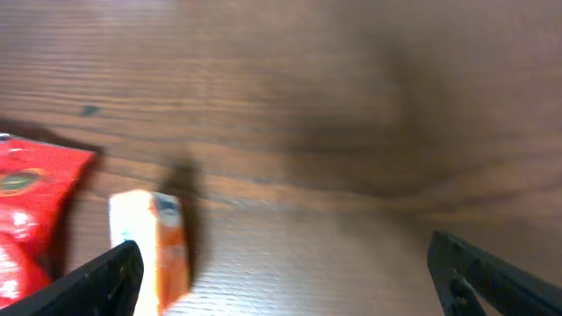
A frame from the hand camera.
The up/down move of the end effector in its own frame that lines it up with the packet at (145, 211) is 3 centimeters down.
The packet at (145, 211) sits 11 centimeters from the gripper's fingertips.
